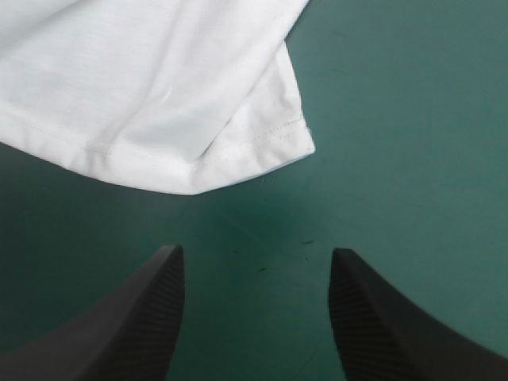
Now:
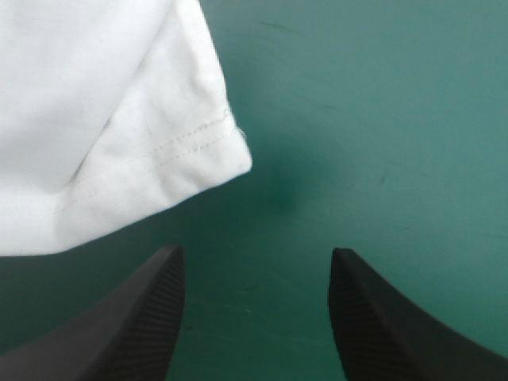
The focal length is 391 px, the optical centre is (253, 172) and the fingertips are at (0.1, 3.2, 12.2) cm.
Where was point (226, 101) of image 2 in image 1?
[301, 110]
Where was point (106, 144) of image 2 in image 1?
[227, 133]
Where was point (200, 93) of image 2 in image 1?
[286, 104]
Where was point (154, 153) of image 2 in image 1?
[254, 140]
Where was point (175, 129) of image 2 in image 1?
[268, 126]
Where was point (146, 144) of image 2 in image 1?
[249, 135]
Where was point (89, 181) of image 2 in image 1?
[214, 154]
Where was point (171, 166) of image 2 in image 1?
[265, 148]
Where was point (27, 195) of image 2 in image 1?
[176, 162]
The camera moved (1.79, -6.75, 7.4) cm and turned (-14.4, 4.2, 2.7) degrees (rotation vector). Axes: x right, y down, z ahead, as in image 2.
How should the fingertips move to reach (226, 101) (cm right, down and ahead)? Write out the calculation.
Same point in image 1: (301, 110)
Lens distortion: small
With the camera's turn undone = (301, 110) rotated by (14.4, -4.2, -2.7) degrees = (269, 2)
Disparity in y = 2 − 101 = -99 px
Pixels from centre = 2 − 172 = -170 px
Depth = (focal length × move down − pixels from centre × move ahead) ÷ disparity = (391 × (-6.75) − (-170) × 7.4) ÷ (-99) = (-2639.25 − (-1258)) ÷ (-99) = -1381.25 ÷ (-99) = 14.0 cm
Right of the camera = (x − centre x) × depth ÷ focal length = (226 − 253) × 14.0 ÷ 391 = -1.0 cm
Down from the camera = (y − centre y) × depth ÷ focal length = (101 − 172) × 14.0 ÷ 391 = -2.5 cm
Offset = (right, down, depth) − fingertips = (-1.0, -2.5, 14.0) − (0.1, 3.2, 12.2) = (-1.1, -5.7, 1.8) cm
Would the fingertips close on that exact spot? no
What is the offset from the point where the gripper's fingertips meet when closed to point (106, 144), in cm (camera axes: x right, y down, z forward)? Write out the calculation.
Same point in image 1: (227, 133)
Lens distortion: small
With the camera's turn undone = (227, 133) rotated by (14.4, -4.2, -2.7) degrees = (191, 30)
Disparity in y = 30 − 144 = -114 px
Pixels from centre = 30 − 172 = -142 px
Depth = (focal length × move down − pixels from centre × move ahead) ÷ disparity = (391 × (-6.75) − (-142) × 7.4) ÷ (-114) = (-2639.25 − (-1050.8)) ÷ (-114) = -1588.45 ÷ (-114) = 13.9 cm
Right of the camera = (x − centre x) × depth ÷ focal length = (106 − 253) × 13.9 ÷ 391 = -5.2 cm
Down from the camera = (y − centre y) × depth ÷ focal length = (144 − 172) × 13.9 ÷ 391 = -1.0 cm
Offset = (right, down, depth) − fingertips = (-5.2, -1.0, 13.9) − (0.1, 3.2, 12.2) = (-5.3, -4.2, 1.7) cm
Would the fingertips close on that exact spot? no
